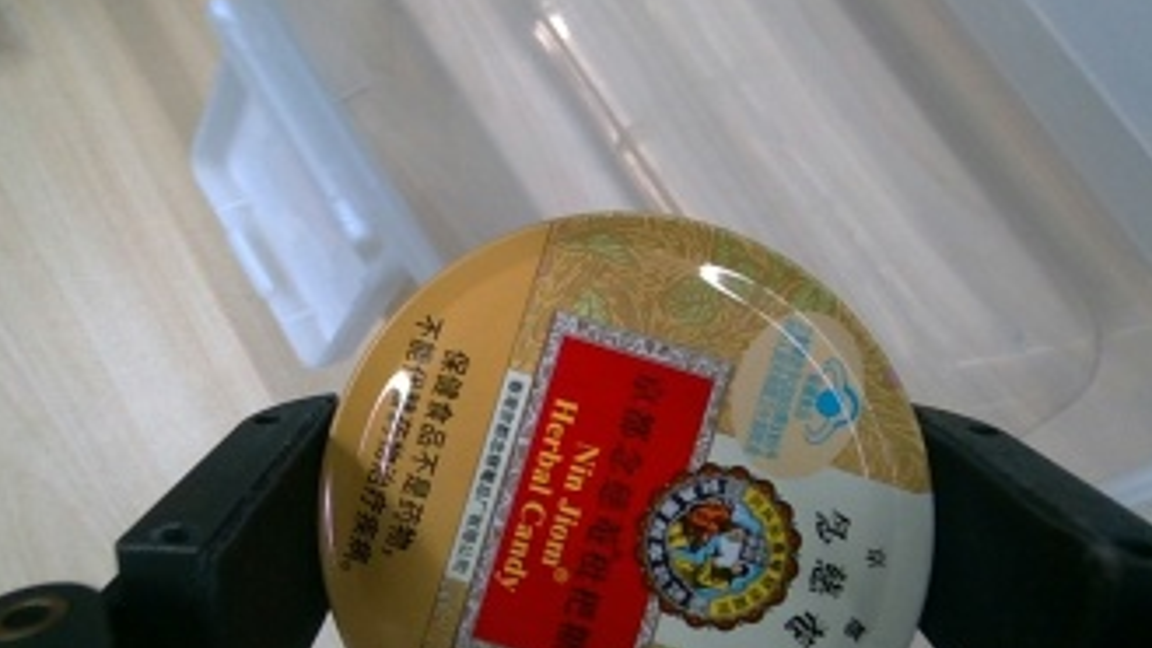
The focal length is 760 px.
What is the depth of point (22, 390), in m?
0.240
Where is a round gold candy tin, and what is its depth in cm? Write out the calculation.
Position in the image: (625, 537)
Edges: (323, 507), (929, 507)
Span in pixels = 929 - 323 = 606 px
True span ≈ 5.9 cm
Distance from the camera = focal length · true span / span in pixels = 760 · 5.9 / 606 = 7.4 cm
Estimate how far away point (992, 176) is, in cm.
25.3
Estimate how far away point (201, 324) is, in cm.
24.4
